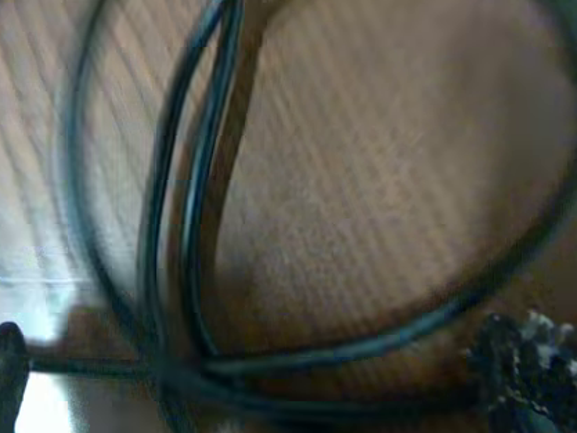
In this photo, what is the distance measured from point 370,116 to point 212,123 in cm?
3.9

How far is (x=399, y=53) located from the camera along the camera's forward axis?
0.375 ft

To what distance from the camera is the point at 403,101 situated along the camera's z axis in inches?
4.44

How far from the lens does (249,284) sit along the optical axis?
106 millimetres

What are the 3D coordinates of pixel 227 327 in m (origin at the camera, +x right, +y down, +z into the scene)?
(-0.014, 0.026, 0.104)

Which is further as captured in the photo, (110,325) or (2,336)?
(110,325)

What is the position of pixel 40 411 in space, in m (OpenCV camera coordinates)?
(-0.058, 0.046, 0.100)

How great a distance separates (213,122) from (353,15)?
4.5cm

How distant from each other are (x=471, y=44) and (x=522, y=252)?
0.052 metres

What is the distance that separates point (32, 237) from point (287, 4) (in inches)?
3.43

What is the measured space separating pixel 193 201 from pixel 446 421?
0.249 feet

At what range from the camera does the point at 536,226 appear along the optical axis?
0.111 m

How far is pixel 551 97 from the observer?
11.5 centimetres

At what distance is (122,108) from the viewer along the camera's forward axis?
10.9 centimetres

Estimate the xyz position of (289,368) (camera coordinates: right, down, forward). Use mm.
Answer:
(0, 34, 103)

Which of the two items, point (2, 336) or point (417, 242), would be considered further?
point (417, 242)

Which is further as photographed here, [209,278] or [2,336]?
[209,278]

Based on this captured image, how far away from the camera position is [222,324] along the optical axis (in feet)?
0.342

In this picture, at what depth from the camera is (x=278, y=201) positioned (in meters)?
0.109

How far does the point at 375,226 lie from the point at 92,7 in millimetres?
92

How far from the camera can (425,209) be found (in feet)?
0.361
